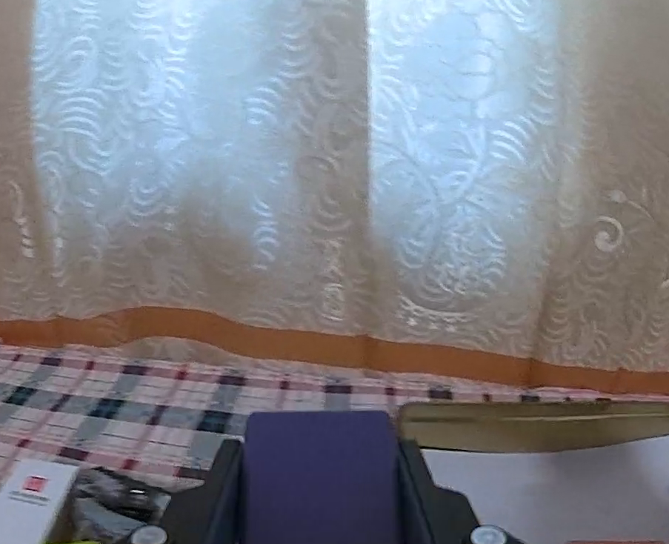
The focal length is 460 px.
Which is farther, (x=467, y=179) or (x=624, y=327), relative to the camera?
(x=624, y=327)

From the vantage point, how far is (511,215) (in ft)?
1.052

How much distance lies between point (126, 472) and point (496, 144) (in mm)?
328

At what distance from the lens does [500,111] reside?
0.294 metres

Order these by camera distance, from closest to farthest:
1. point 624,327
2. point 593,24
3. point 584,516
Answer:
1. point 584,516
2. point 593,24
3. point 624,327

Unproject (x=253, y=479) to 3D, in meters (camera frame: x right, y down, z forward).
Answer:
(-0.020, 0.049, 0.099)

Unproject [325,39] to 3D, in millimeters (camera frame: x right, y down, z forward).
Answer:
(-5, -155, 274)

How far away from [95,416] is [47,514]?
12.2cm

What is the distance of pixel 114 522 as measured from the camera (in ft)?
0.532

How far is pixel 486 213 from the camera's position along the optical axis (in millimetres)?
322

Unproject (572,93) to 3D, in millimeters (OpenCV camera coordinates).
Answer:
(190, -151, 310)

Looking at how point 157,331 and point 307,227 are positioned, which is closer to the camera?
point 307,227

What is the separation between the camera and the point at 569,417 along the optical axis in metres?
0.272

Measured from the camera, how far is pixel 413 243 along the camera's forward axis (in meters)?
0.341

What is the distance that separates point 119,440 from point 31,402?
9.5 cm

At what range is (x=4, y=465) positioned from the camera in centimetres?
21.4

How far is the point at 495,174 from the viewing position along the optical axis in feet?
1.018

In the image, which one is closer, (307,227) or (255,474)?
(255,474)

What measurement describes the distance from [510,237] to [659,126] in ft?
0.562

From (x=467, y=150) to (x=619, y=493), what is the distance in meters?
0.261

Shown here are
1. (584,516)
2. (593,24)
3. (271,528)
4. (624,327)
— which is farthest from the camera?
(624,327)

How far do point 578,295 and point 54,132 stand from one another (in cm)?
44.7

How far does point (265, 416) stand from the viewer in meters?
0.112
